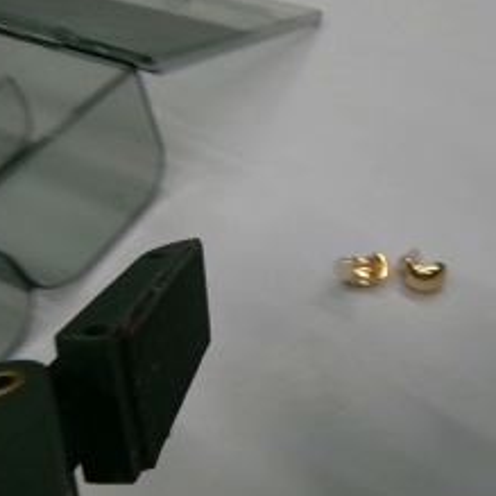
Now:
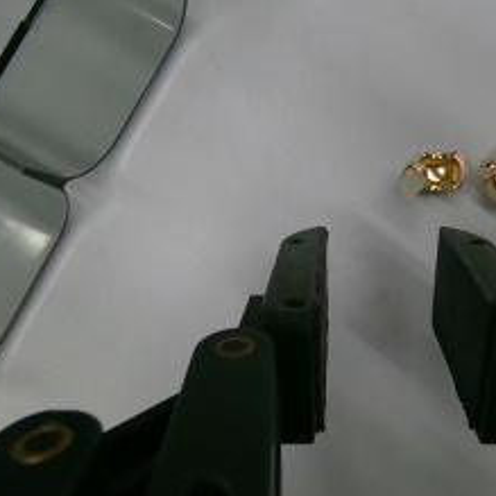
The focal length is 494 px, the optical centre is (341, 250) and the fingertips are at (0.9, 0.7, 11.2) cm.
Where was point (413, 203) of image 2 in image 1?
[347, 297]
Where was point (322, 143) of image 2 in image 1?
[266, 260]
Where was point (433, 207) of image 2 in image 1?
[365, 299]
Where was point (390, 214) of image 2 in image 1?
[328, 307]
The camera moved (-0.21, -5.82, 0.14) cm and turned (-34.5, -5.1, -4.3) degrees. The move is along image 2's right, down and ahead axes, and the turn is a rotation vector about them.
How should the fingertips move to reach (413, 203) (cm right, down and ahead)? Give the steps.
In image 1: (347, 297)
Lens distortion: small
With the camera's turn undone = (347, 297) rotated by (34.5, 5.1, 4.3) degrees = (405, -23)
Shift in y = -23 − 203 = -226 px
Pixels from centre = -23 − 250 = -273 px
Depth = (focal length × move down − pixels from centre × move ahead) ÷ shift = (494 × (-5.82) − (-273) × 0.14) ÷ (-226) = (-2875.08 − (-38.22)) ÷ (-226) = -2836.86 ÷ (-226) = 12.6 cm
Right of the camera = (x − centre x) × depth ÷ focal length = (413 − 341) × 12.6 ÷ 494 = 1.8 cm
Down from the camera = (y − centre y) × depth ÷ focal length = (203 − 250) × 12.6 ÷ 494 = -1.2 cm
Offset = (right, down, depth) − fingertips = (1.8, -1.2, 12.6) − (0.9, 0.7, 11.2) = (0.9, -1.9, 1.4) cm
Between the fingers? no
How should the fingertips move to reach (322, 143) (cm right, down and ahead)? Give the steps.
In image 1: (266, 260)
Lens distortion: small
With the camera's turn undone = (266, 260) rotated by (34.5, 5.1, 4.3) degrees = (314, -79)
Shift in y = -79 − 143 = -222 px
Pixels from centre = -79 − 250 = -329 px
Depth = (focal length × move down − pixels from centre × move ahead) ÷ shift = (494 × (-5.82) − (-329) × 0.14) ÷ (-222) = (-2875.08 − (-46.06)) ÷ (-222) = -2829.02 ÷ (-222) = 12.7 cm
Right of the camera = (x − centre x) × depth ÷ focal length = (322 − 341) × 12.7 ÷ 494 = -0.5 cm
Down from the camera = (y − centre y) × depth ÷ focal length = (143 − 250) × 12.7 ÷ 494 = -2.8 cm
Offset = (right, down, depth) − fingertips = (-0.5, -2.8, 12.7) − (0.9, 0.7, 11.2) = (-1.4, -3.5, 1.5) cm
Between the fingers? no
